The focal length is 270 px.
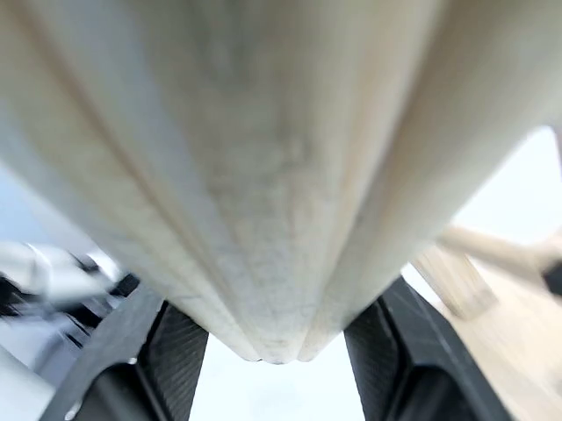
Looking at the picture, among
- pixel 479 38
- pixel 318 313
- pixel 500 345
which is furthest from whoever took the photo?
pixel 500 345

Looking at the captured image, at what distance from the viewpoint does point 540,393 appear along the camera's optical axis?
0.177 m

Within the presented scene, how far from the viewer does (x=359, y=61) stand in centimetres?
3.3

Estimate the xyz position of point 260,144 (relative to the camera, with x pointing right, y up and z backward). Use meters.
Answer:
(-0.003, 0.012, -0.037)

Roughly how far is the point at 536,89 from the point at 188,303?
0.240 feet

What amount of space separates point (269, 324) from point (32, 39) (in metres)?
0.068

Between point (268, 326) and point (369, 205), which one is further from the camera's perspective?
point (268, 326)

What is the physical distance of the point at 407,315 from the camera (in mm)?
60

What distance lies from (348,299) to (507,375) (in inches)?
8.87

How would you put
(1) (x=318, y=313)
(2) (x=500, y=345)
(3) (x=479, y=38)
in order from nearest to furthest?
(3) (x=479, y=38) < (1) (x=318, y=313) < (2) (x=500, y=345)

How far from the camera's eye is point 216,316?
6.9cm

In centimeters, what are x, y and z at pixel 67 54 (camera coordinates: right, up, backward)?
(-2.6, 2.2, -3.3)

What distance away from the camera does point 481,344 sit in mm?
228

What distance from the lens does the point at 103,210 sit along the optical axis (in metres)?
0.046

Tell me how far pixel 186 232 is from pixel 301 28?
0.119 ft

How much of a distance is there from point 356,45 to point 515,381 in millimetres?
266

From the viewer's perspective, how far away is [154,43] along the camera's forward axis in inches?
1.23

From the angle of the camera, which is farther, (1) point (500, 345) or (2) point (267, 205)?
(1) point (500, 345)

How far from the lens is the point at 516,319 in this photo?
0.743 feet

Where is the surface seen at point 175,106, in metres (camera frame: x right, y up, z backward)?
(-0.013, 0.016, -0.035)

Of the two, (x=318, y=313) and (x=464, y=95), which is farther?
(x=318, y=313)

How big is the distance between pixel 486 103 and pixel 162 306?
2.77 inches

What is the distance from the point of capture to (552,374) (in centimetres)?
18.1
